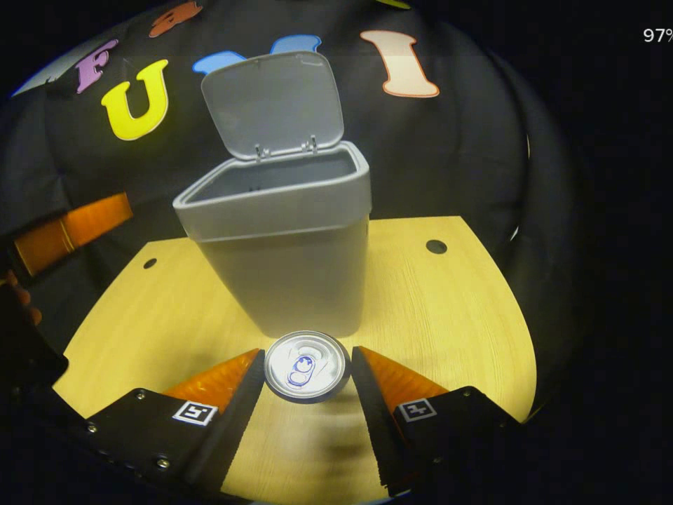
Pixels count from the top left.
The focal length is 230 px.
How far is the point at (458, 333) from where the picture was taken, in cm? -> 31.6 cm
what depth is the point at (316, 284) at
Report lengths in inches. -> 9.3 in
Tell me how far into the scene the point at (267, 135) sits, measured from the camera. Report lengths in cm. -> 28.0 cm
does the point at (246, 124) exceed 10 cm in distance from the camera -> yes
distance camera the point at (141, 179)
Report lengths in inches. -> 19.4 in
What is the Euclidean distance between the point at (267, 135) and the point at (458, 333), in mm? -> 465 mm
